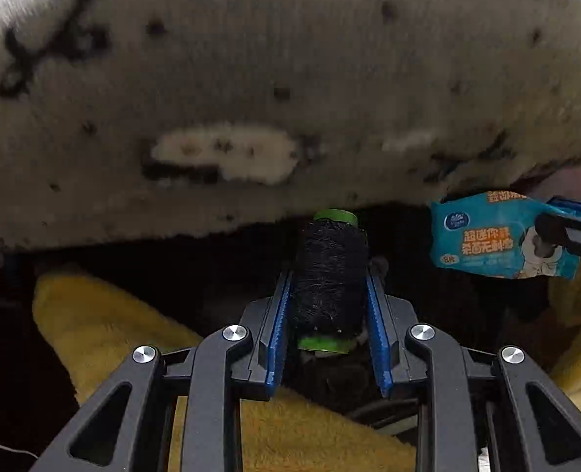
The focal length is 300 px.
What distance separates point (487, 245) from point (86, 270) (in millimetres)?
501

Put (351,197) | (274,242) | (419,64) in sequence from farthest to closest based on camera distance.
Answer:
(274,242), (351,197), (419,64)

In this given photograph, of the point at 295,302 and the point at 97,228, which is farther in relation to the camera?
the point at 97,228

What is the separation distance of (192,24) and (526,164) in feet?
0.995

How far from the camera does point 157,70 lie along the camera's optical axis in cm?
11.1

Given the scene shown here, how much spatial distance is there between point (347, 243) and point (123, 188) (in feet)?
0.499

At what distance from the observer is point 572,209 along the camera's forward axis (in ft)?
0.357

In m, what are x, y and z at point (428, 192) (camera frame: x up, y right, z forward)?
(0.037, 0.121, 0.246)

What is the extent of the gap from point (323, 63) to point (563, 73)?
0.176 metres

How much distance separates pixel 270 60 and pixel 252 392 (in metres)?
0.125

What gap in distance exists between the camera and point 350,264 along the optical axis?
109 mm

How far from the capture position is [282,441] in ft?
0.690

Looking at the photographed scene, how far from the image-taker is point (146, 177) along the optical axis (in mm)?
172

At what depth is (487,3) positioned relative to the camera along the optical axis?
9.4 centimetres

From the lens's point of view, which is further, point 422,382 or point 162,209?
point 162,209

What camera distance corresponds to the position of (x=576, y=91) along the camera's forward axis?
0.445ft

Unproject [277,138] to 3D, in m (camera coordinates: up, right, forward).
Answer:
(0.053, -0.008, 0.161)

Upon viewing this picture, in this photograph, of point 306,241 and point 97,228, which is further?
point 97,228

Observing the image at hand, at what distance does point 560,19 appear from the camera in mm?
93

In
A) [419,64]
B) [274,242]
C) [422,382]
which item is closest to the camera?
[422,382]

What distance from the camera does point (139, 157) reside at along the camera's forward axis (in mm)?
155

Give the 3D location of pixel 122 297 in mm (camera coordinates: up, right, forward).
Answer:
(-92, -238, 375)

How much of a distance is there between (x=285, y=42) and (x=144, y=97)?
7.1cm
